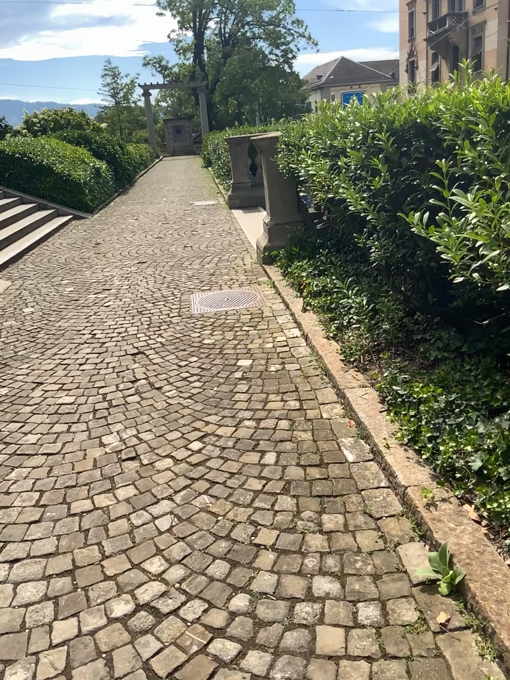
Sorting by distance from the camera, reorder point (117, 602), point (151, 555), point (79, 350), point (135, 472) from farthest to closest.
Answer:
point (79, 350) > point (135, 472) > point (151, 555) > point (117, 602)

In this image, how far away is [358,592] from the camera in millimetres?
1810

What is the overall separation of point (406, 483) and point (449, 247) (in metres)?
0.94

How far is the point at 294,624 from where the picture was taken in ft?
5.64

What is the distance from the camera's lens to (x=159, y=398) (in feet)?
10.9

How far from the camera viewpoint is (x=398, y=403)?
2.68m

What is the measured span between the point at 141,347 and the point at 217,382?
97cm

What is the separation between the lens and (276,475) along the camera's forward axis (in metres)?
2.49

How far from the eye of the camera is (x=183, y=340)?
4.29 meters

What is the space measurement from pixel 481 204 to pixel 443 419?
40.7 inches

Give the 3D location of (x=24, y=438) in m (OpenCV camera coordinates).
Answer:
(-1.22, 0.56, 3.01)

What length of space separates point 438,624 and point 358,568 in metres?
0.33

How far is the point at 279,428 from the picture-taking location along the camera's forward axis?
2.89 metres

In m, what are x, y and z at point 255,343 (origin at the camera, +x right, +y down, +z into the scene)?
(0.01, 0.07, 4.11)

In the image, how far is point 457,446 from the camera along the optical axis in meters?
2.28

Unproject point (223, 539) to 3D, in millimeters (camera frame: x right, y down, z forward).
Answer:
(-115, 773, 2117)

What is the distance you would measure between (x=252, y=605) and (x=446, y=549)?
66cm

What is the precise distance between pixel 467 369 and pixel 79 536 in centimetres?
195

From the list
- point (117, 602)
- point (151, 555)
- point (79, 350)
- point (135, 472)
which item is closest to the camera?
point (117, 602)

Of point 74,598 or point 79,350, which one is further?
point 79,350

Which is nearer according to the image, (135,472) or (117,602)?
(117,602)

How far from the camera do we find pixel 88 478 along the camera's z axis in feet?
8.41

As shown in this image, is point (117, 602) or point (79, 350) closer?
point (117, 602)
